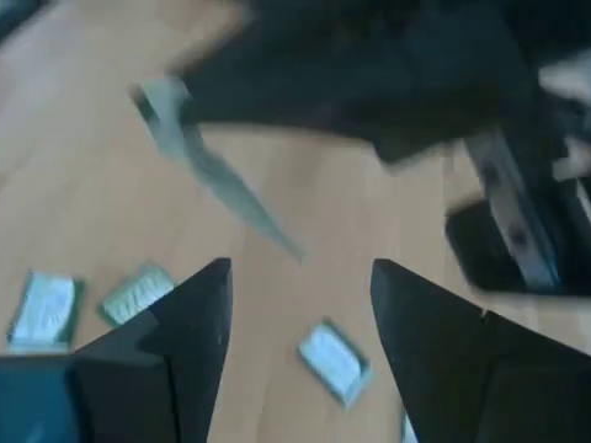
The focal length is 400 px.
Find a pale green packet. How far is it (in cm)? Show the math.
Position in the image: (148, 284)
Endpoints: (102, 316), (165, 271)
Size in pixels = sqrt((165 - 102)^2 + (316 - 271)^2) = 77 px
Actual size ≈ 5.4 cm
Depth = focal length * actual size / size in pixels = 400 * 5.4 / 77 = 28.1 cm
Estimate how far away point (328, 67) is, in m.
0.100
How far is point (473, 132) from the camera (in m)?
0.110
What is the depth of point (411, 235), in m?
0.390
